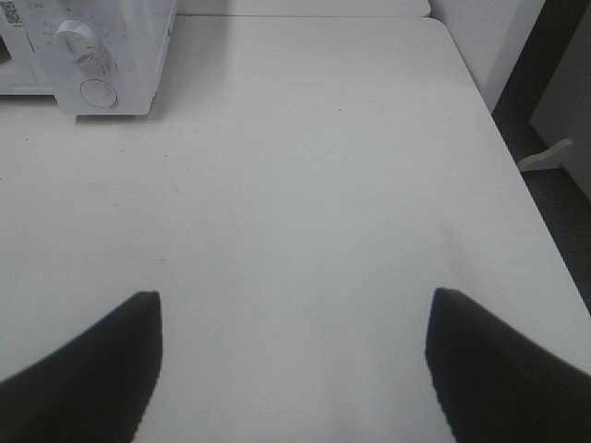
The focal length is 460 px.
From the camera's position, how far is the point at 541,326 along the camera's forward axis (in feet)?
1.26

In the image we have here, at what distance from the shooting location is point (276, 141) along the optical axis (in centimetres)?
51.6

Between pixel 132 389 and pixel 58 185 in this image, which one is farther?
pixel 58 185

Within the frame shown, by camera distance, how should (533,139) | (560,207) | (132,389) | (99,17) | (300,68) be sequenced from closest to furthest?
(132,389)
(99,17)
(300,68)
(560,207)
(533,139)

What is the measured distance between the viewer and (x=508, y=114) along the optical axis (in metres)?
1.59

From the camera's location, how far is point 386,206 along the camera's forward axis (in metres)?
0.46

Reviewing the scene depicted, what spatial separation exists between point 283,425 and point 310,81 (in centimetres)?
41.0

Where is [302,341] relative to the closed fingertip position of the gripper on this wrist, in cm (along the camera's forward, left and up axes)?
(24.7, -0.5, -7.8)

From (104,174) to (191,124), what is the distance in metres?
0.11

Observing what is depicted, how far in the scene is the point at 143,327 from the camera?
104 mm

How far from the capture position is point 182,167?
48.5 centimetres

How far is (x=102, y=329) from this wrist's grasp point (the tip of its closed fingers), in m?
0.05

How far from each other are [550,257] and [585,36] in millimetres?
1120

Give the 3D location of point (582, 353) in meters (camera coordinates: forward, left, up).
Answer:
(0.370, -0.228, -0.119)

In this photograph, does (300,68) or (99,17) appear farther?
(300,68)

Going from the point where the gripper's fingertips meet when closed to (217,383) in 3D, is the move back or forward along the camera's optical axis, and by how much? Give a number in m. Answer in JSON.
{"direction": "forward", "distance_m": 0.225}

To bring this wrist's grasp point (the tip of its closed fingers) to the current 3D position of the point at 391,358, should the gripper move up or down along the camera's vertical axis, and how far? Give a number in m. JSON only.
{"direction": "down", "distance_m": 0.089}

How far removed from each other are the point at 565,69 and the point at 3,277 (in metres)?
1.47

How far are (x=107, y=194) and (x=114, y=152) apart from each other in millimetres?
59

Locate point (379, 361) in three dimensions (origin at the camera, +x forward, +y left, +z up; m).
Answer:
(0.359, -0.065, -0.122)

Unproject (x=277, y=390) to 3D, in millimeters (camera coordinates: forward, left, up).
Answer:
(342, 13, -139)

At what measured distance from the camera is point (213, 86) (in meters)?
0.58

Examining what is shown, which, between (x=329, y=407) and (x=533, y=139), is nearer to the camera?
(x=329, y=407)

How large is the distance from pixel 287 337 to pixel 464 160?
0.28m

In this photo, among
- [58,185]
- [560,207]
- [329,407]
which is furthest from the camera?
[560,207]

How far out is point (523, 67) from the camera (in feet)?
5.81

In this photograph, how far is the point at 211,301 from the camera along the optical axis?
1.271 feet
